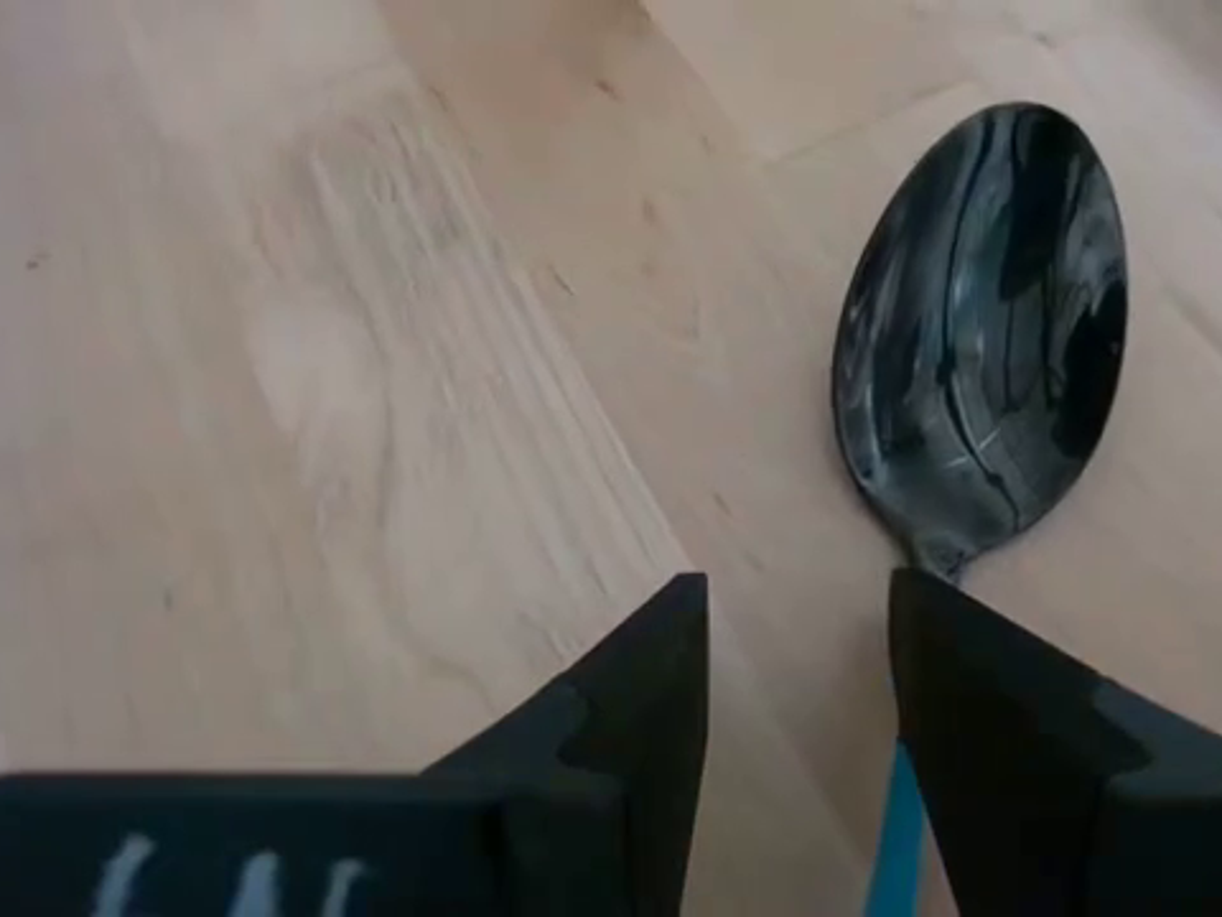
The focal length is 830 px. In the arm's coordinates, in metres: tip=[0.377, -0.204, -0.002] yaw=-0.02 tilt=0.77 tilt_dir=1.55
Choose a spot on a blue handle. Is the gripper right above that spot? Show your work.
Blue handle: at (899, 821)
Going straight down, the gripper lands at: (797, 603)
Offset right in the picture ≈ 0.012 m
Offset up in the picture ≈ -0.027 m
Picture right, in the arm's axes = (cos(yaw), sin(yaw)) = (cos(-0.02), sin(-0.02)) = (1.000, -0.020)
Picture up, in the arm's axes = (-sin(yaw), cos(yaw)) = (0.020, 1.000)
Move = offset right × picture right + offset up × picture up = 0.012 × (1.000, -0.020) + (-0.027) × (0.020, 1.000) = (0.011, -0.027) m
New position = tip + move = (0.377, -0.204) + (0.011, -0.027) = (0.388, -0.231) m
Distance to move = √(0.011² + (-0.027)²) = 0.029 m
Lined up (within 0.02 m)? 0.029 ≥ 0.02, so no
